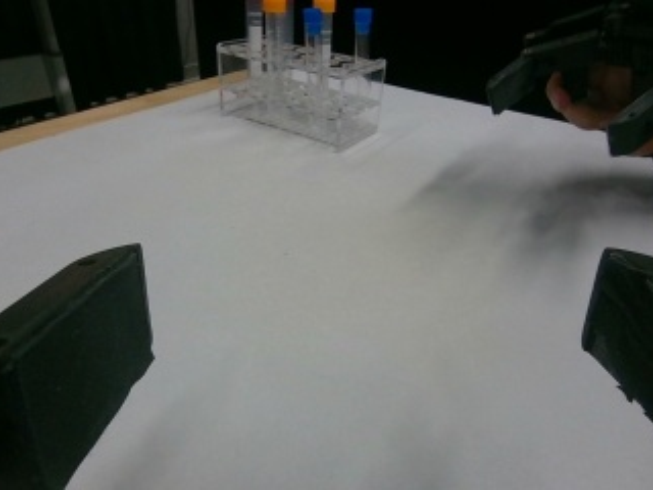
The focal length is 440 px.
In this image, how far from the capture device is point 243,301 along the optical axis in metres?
0.245

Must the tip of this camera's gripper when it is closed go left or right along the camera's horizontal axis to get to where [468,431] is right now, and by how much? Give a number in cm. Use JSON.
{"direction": "right", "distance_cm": 5.1}

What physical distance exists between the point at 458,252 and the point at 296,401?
15.8cm

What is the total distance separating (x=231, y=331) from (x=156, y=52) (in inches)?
102.07

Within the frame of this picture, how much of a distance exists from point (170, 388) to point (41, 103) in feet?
6.947

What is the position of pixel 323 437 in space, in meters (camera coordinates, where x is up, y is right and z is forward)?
(-0.079, -0.001, 0.181)

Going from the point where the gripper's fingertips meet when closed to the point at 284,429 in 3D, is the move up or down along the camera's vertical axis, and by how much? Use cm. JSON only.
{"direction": "down", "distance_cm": 6.9}

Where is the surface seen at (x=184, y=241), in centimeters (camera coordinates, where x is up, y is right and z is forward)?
(0.2, -9.2, 28.8)

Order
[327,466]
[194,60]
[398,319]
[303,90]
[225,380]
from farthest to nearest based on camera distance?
1. [194,60]
2. [303,90]
3. [398,319]
4. [225,380]
5. [327,466]

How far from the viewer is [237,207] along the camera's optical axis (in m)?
0.328

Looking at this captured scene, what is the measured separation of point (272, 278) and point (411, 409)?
110 millimetres

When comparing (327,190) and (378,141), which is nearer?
(327,190)

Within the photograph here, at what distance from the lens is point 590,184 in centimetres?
40.0

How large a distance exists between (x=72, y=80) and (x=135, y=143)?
6.867ft

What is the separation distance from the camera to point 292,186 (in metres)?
0.360

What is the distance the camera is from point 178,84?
2.604 meters

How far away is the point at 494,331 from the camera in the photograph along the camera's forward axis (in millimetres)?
238

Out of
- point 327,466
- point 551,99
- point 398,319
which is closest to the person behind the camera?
point 327,466

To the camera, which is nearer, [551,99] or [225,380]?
[225,380]

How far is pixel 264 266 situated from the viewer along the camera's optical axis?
0.272m

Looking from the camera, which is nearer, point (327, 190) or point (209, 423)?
point (209, 423)

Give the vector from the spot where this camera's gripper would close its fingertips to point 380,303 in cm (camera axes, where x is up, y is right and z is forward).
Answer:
(-2.5, 2.2, 13.8)

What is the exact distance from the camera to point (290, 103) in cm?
45.0

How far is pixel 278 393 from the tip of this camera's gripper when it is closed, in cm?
10.7

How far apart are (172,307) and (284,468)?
0.109m

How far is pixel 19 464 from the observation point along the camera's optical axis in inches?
2.27

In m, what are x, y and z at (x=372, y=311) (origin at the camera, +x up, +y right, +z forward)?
(-0.037, 0.025, 0.245)
